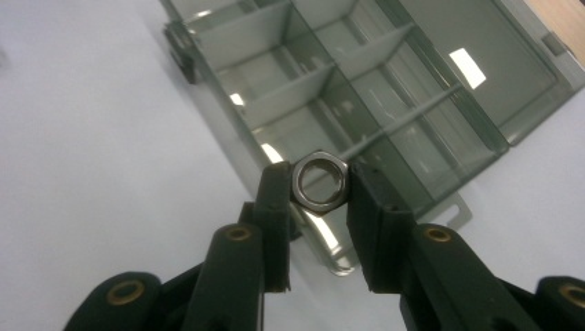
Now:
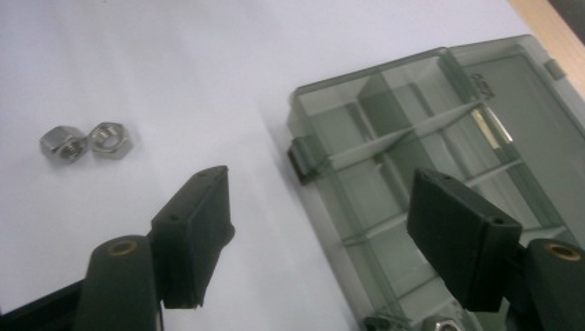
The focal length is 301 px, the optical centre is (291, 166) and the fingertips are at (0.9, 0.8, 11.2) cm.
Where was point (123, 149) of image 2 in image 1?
out of view
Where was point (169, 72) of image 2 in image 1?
out of view
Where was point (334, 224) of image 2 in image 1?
[229, 119]
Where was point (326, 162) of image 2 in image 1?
[192, 42]
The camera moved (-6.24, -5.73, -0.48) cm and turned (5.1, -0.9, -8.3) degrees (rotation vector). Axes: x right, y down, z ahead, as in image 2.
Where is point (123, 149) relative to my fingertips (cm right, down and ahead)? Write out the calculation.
In image 1: out of view, so can't triangulate
Depth: about 18.9 cm
Right of the camera: about -10.7 cm
Down from the camera: about -1.1 cm
Offset = (right, down, depth) - fingertips = (-10.7, -1.1, 18.9) - (0.9, 0.8, 11.2) = (-11.6, -1.9, 7.7) cm
Would closing now pinch that exact spot? no
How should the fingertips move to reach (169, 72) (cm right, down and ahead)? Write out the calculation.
In image 1: out of view, so can't triangulate
Depth: about 21.9 cm
Right of the camera = (x - centre x) * depth / focal length = (169 - 291) * 21.9 / 301 = -8.9 cm
Down from the camera = (y - centre y) * depth / focal length = (72 - 166) * 21.9 / 301 = -6.8 cm
Offset = (right, down, depth) - fingertips = (-8.9, -6.8, 21.9) - (0.9, 0.8, 11.2) = (-9.8, -7.6, 10.7) cm
Would closing now pinch that exact spot? no
